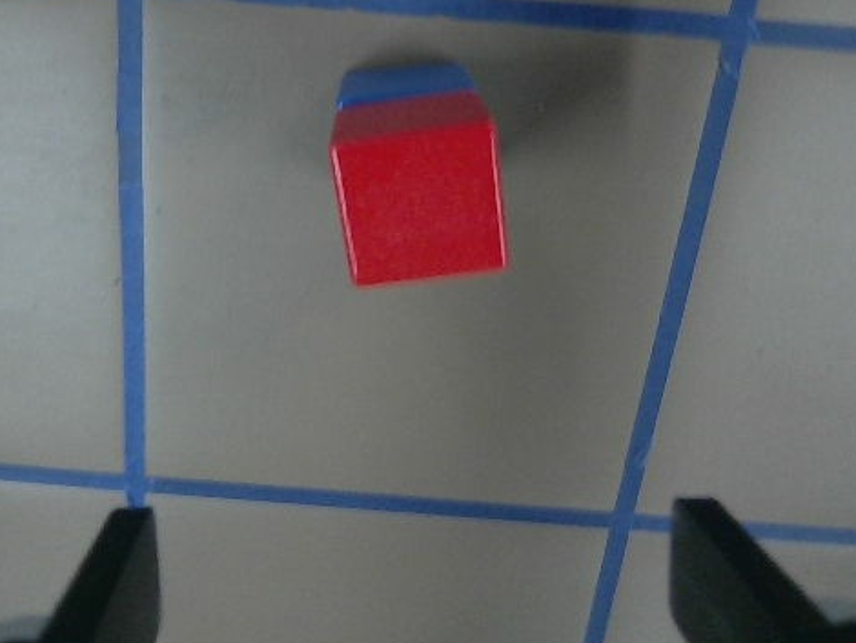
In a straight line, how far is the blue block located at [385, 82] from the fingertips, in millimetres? ~189 millimetres
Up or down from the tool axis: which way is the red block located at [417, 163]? up
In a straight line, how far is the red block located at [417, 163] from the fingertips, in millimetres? ~123 millimetres
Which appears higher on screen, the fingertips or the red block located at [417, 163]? the red block located at [417, 163]
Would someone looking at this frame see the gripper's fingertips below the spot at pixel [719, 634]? no
